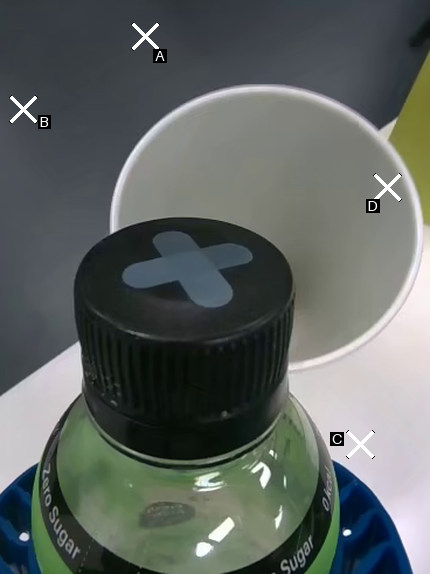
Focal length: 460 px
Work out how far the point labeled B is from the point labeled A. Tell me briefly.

Roughly 0.47 meters.

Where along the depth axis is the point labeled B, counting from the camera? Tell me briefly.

1.45 meters from the camera.

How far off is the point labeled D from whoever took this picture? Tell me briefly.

Close to 0.34 meters.

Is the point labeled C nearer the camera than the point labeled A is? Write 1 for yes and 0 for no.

1

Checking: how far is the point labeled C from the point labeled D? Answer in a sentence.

I'd say 0.28 meters.

